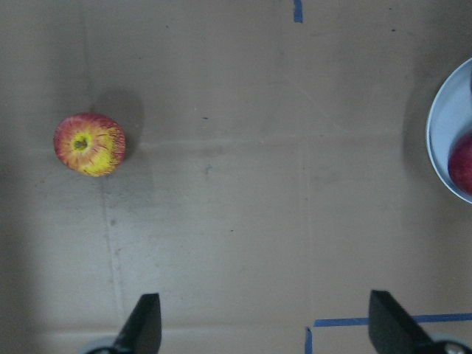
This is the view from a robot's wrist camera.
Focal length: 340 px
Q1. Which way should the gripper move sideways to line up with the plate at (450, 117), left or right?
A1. right

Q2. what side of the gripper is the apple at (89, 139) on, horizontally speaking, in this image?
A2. left

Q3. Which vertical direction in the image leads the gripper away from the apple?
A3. down

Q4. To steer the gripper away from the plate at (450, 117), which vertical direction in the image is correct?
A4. down

